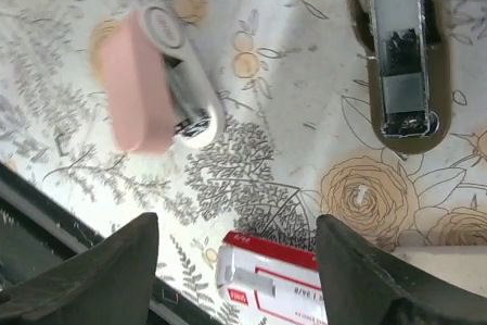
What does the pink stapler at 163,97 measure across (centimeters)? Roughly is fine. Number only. 4
